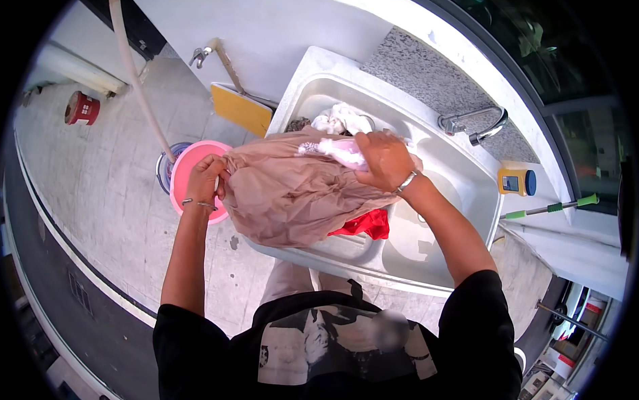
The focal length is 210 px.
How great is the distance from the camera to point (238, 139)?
3.817ft

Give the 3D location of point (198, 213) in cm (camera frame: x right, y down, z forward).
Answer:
(-20.0, 2.0, 30.3)

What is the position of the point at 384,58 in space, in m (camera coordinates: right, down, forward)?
(0.148, -0.323, 0.376)

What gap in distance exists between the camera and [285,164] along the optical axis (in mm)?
414

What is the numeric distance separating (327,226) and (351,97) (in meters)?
0.362

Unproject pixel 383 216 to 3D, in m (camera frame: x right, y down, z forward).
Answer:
(0.174, 0.044, 0.546)

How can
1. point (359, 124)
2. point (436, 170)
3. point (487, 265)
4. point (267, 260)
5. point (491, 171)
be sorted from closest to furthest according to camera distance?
1. point (487, 265)
2. point (359, 124)
3. point (491, 171)
4. point (436, 170)
5. point (267, 260)

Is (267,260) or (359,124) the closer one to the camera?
(359,124)

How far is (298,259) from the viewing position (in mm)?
485

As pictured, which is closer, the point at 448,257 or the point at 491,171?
the point at 448,257

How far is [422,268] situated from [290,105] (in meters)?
0.682

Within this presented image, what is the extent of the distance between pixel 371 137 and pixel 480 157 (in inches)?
19.81

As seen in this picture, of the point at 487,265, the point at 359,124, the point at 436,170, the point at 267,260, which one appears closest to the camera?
the point at 487,265

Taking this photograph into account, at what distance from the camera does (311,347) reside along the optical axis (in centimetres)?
20.4

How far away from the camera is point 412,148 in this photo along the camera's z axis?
1.718 ft

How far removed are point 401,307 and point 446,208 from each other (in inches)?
61.06

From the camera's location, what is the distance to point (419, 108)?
0.503 metres

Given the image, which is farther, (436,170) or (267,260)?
(267,260)

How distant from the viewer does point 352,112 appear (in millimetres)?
502

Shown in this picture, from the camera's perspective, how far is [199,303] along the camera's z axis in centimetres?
29.3

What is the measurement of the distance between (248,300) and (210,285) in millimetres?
299

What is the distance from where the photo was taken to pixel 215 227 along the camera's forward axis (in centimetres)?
120.1

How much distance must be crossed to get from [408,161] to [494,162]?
0.554 m
